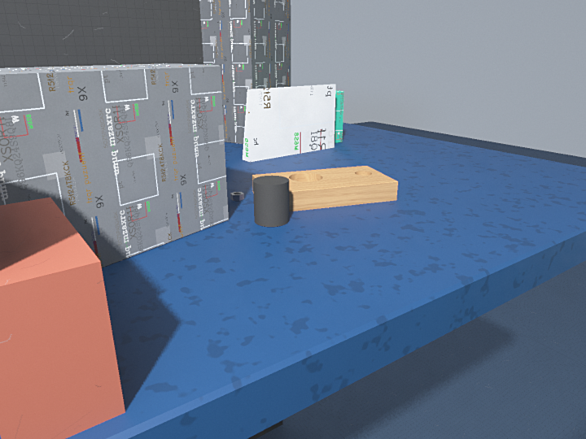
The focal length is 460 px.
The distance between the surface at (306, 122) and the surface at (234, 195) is 203 millimetres.
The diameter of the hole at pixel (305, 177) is 28 millimetres.
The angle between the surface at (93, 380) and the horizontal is 90 deg.
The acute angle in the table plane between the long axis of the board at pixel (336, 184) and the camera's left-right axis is 18 deg.
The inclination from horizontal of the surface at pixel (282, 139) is 90 deg.
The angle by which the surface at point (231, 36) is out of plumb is 0 deg.
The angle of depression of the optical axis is 20 deg.
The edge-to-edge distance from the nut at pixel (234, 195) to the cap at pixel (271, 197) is 42 millimetres.
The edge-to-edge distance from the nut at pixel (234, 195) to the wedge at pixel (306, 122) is 130 millimetres.
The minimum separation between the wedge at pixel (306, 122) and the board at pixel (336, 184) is 115 millimetres.
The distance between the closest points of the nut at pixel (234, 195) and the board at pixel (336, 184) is 11 millimetres.
